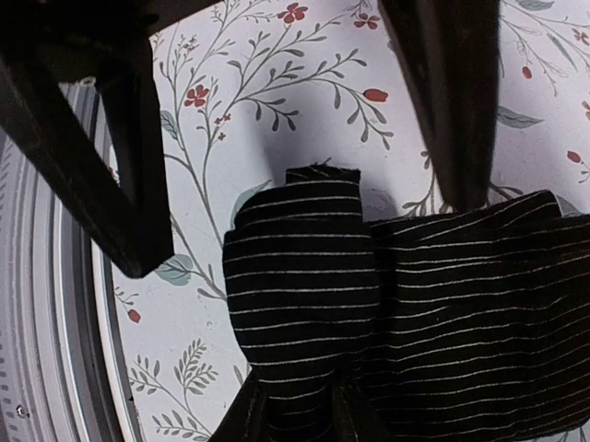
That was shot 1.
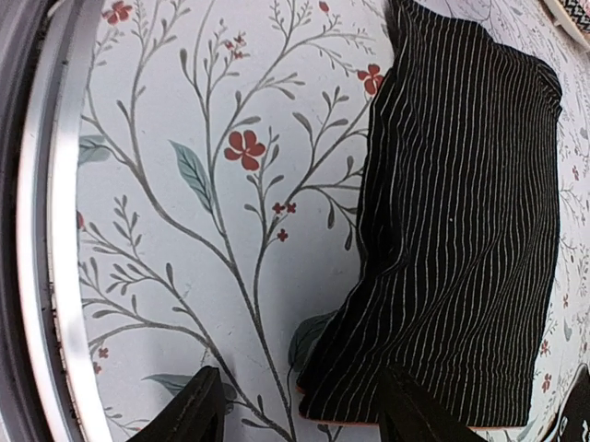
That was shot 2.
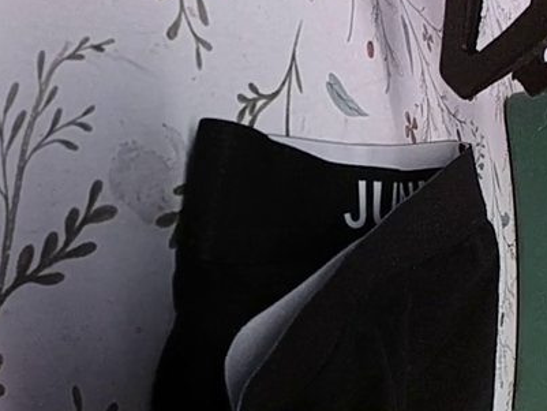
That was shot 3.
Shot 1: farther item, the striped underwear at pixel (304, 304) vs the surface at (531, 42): surface at (531, 42)
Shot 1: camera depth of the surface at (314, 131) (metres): 0.136
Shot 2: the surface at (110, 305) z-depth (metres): 0.093
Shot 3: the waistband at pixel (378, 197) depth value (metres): 0.161
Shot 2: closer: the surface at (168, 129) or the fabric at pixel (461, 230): surface at (168, 129)
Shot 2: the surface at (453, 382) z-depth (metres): 0.125
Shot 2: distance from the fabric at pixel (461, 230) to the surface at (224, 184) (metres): 0.110
